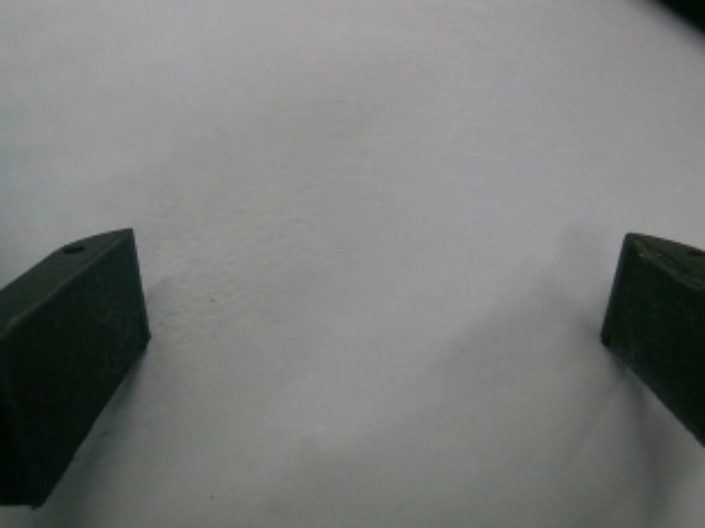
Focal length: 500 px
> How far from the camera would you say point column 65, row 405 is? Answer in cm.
Close to 6.6 cm.
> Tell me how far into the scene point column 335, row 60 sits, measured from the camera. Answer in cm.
12.8 cm, roughly.
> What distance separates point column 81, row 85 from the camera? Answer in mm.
It's roughly 122 mm from the lens.
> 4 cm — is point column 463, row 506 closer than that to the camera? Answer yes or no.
No.
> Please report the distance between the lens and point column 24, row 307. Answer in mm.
About 61 mm.
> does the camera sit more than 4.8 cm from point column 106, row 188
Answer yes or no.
Yes.
